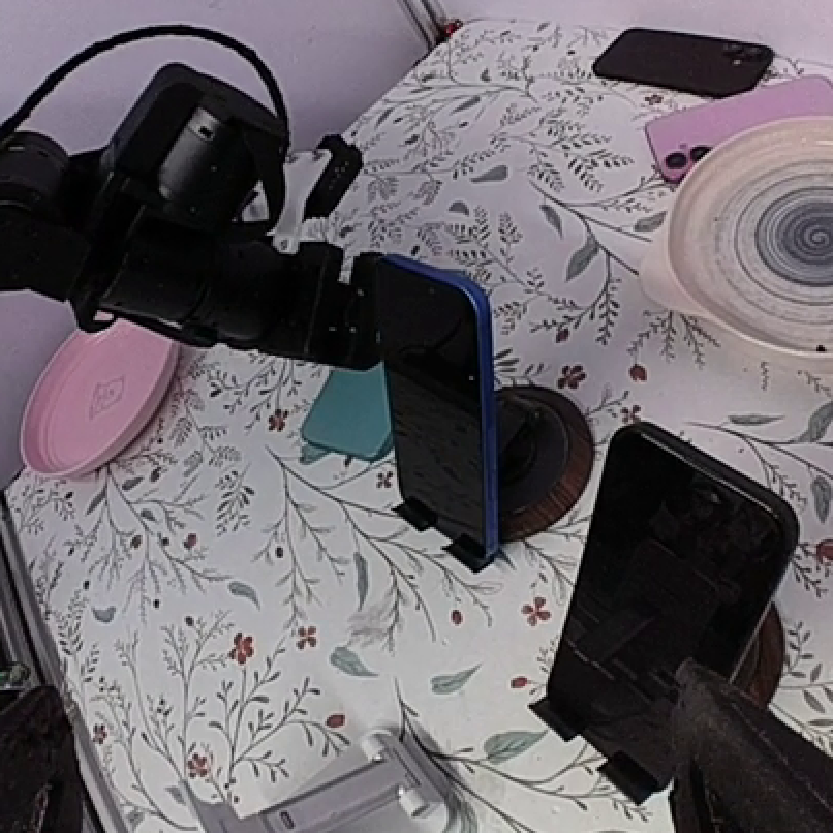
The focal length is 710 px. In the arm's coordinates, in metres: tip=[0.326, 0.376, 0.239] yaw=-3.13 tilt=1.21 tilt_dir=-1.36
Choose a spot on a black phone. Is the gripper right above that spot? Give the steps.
Black phone: pixel (689, 542)
Where the gripper would land: (627, 801)
Gap right in the image ~ 0.048 m
Gap up in the image ~ 0.067 m
Image right, in the arm's axes = (cos(yaw), sin(yaw)) = (cos(-3.13), sin(-3.13)) = (-1.000, -0.012)
Image up, in the arm's axes = (-sin(yaw), cos(yaw)) = (0.012, -1.000)
Move = gap right * image right + gap up * image up = 0.048 * (-1.000, -0.012) + 0.067 * (0.012, -1.000) = (-0.047, -0.068) m
Target = tip + move = (0.326, 0.376) + (-0.047, -0.068) = (0.279, 0.308) m
Length of the move = sqrt((-0.047)**2 + (-0.068)**2) = 0.083 m
Lined up (within 0.02 m)? 0.083 >= 0.02, so no
